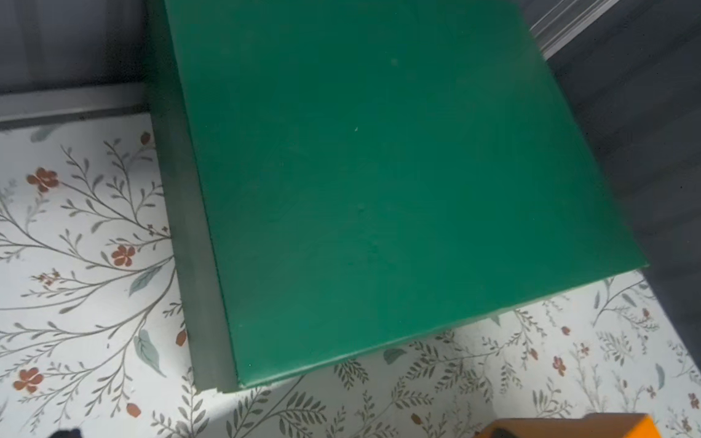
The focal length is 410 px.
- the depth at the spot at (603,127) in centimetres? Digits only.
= 65.2
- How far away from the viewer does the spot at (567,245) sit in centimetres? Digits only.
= 32.4
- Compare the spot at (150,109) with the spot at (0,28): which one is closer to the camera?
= spot at (0,28)
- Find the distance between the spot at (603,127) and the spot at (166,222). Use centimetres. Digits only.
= 61.5
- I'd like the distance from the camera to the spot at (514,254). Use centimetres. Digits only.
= 29.2
